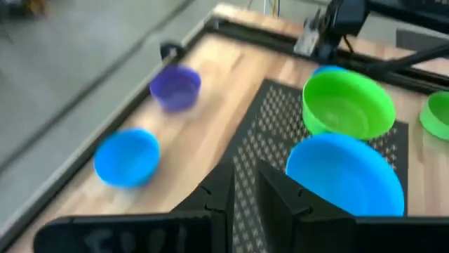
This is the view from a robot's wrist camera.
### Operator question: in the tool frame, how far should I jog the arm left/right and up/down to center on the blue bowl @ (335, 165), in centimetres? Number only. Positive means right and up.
12.5, -8.4

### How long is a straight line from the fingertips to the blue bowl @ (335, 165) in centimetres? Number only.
21.5

